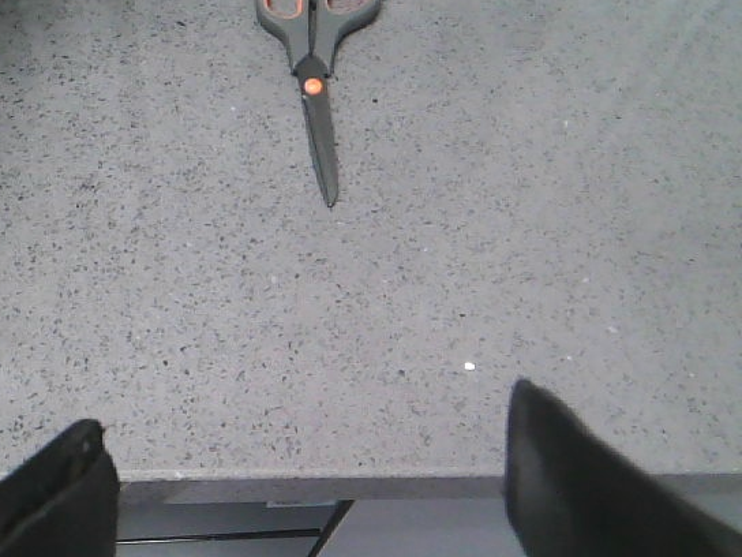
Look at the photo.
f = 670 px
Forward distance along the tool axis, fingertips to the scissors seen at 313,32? 336 millimetres.
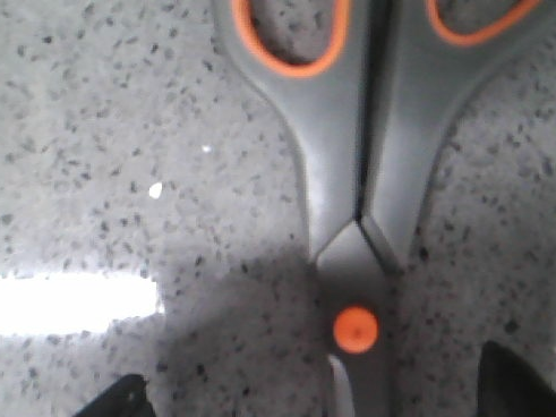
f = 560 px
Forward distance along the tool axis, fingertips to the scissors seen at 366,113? 24 millimetres.
